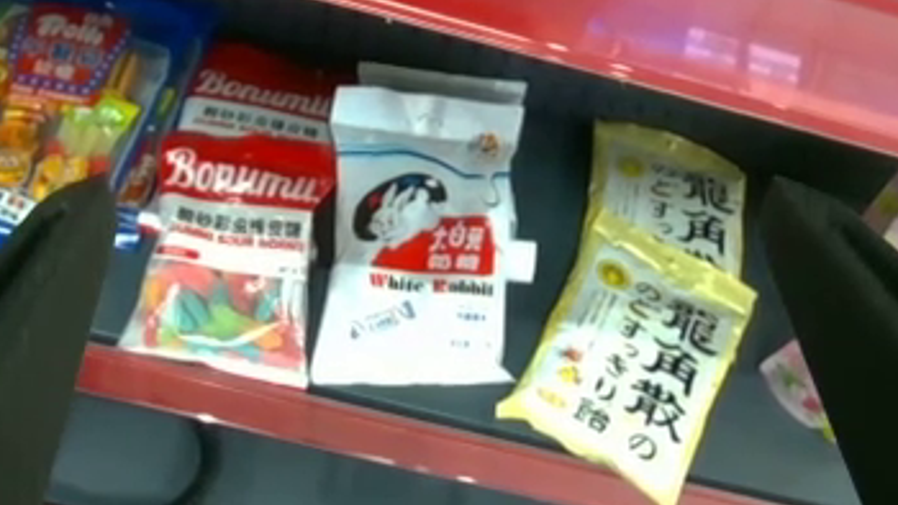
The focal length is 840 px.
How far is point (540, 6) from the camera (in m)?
0.287
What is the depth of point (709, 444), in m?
0.611
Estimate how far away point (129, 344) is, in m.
0.569
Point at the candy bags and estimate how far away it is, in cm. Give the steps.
Pixel: (424, 247)
Edges: (334, 223), (515, 238)
Size in pixels = √((515 - 334)² + (238 - 223)²) = 182 px
Real size ≈ 13.1 cm
Distance from the camera = focal length × real size / size in pixels = 840 × 13.1 / 182 = 60.5 cm
